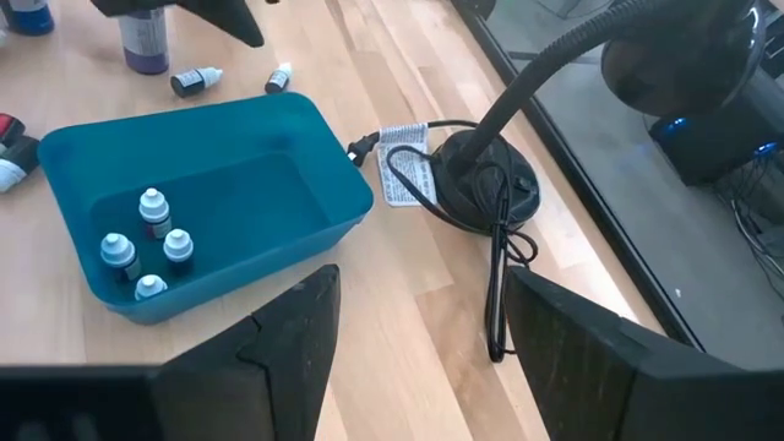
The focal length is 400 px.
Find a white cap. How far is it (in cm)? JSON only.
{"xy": [178, 244], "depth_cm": 26.5}
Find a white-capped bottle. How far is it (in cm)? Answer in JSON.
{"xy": [118, 250], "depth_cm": 25.1}
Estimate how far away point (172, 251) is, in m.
0.266
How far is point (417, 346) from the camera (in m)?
0.330
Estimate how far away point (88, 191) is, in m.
0.282
